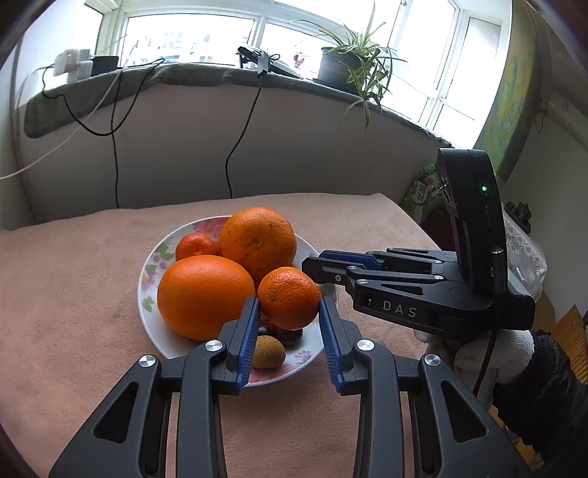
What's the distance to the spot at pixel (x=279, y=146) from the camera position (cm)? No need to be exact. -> 44 centimeters
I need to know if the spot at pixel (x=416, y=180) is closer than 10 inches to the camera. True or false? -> false
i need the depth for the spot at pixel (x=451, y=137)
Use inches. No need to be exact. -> 56 inches
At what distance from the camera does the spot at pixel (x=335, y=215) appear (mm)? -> 363 millimeters
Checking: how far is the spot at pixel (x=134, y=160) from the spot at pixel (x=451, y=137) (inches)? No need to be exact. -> 85 inches
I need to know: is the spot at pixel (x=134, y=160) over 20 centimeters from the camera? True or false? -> true
